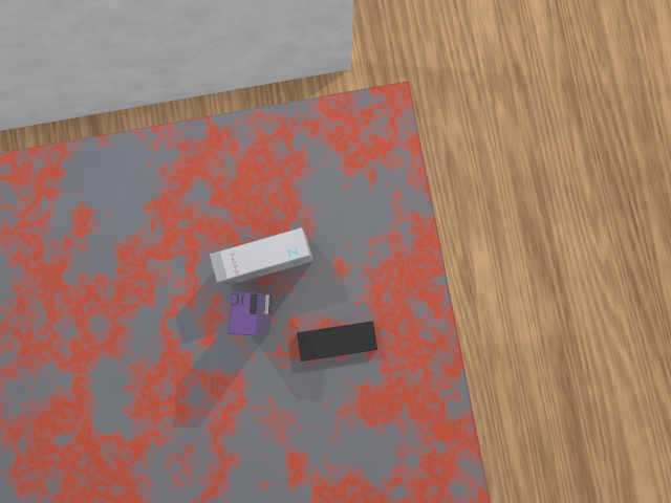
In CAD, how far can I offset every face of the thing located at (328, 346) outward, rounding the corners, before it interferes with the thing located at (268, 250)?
About 6.0 cm

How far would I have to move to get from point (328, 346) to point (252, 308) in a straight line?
About 10.3 cm

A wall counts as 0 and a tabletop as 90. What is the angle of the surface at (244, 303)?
About 90°

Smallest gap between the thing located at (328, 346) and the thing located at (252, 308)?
About 2.6 cm

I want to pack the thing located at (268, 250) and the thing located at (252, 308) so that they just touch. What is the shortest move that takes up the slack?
About 1.3 cm

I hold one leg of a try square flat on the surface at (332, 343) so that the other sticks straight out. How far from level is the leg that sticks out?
About 90°

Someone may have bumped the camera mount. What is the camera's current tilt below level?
About 85°

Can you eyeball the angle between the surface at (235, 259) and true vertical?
About 90°

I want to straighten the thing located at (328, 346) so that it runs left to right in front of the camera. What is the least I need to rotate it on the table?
About 9°

